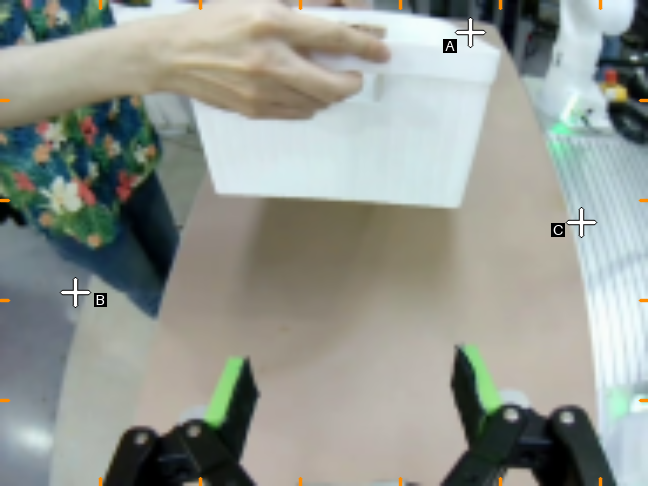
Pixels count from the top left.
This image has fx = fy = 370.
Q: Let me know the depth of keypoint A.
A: ~0.774 metres
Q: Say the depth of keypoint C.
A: ~0.628 metres
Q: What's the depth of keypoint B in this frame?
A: ~1.664 metres
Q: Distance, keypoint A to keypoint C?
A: ~0.545 metres
